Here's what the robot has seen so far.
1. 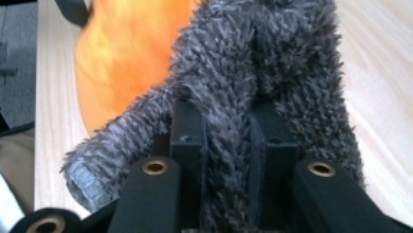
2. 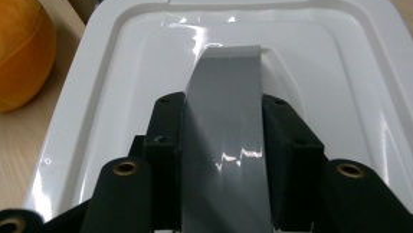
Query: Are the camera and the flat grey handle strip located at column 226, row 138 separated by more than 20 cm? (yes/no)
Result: No
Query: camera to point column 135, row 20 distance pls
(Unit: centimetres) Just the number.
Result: 18.4
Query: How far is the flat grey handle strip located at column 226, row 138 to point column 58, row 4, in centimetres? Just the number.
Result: 39.4
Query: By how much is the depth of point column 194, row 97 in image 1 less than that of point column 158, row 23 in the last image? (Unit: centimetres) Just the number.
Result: 9.7
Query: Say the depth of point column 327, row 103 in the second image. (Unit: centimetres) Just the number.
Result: 15.2
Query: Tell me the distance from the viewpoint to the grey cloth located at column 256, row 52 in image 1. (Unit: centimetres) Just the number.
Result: 8.5
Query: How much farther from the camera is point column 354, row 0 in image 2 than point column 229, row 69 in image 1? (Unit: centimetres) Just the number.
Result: 9.4
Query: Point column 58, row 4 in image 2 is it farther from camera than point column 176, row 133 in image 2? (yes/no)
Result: Yes
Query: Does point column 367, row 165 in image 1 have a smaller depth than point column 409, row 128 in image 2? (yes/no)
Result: No
